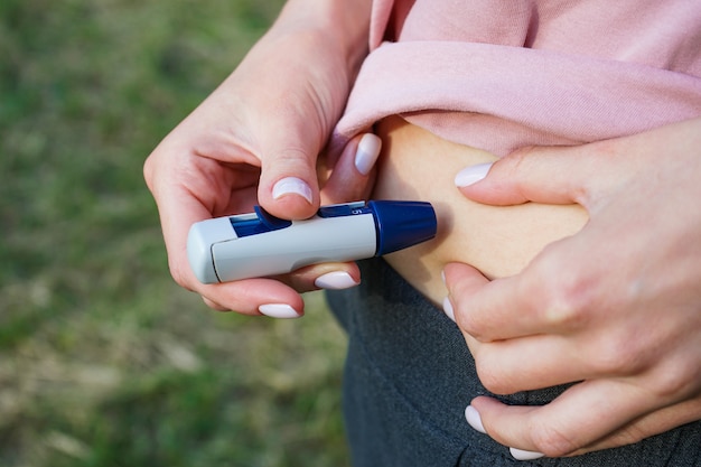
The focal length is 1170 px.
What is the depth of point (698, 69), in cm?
37.7
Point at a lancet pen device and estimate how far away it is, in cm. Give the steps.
Position in the image: (304, 239)
Opposite edges: (189, 254), (436, 221)
Size in the image = sqrt((436 - 189)^2 + (254 - 221)^2) = 249 px
Actual size ≈ 8.4 cm
Depth = focal length * actual size / size in the image = 1170 * 8.4 / 249 = 39.5 cm
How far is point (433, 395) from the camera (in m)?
0.42
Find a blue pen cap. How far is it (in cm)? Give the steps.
Position in the image: (402, 224)
Opposite edges: (376, 226), (436, 220)
Size in the image = sqrt((436 - 376)^2 + (226 - 220)^2) = 60 px
Actual size ≈ 2.0 cm
Depth = focal length * actual size / size in the image = 1170 * 2.0 / 60 = 39.0 cm
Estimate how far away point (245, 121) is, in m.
0.44
